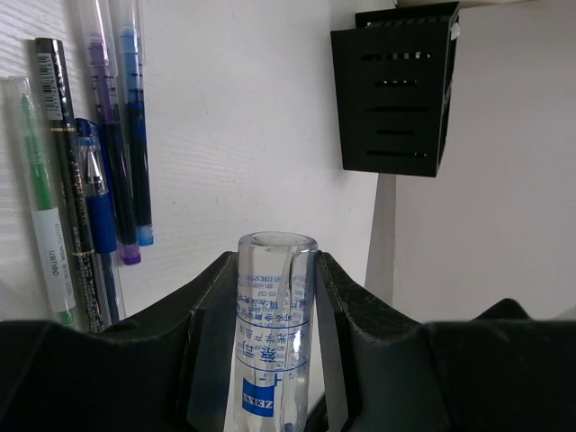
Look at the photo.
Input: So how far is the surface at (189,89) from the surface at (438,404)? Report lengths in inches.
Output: 8.9 inches
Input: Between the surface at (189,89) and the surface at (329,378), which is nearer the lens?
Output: the surface at (329,378)
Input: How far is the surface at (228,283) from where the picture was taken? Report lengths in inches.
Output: 4.7 inches
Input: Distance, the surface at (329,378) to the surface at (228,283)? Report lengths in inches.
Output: 1.8 inches
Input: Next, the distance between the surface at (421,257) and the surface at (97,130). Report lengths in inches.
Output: 29.5 inches
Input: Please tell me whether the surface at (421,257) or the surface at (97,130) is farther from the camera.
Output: the surface at (421,257)
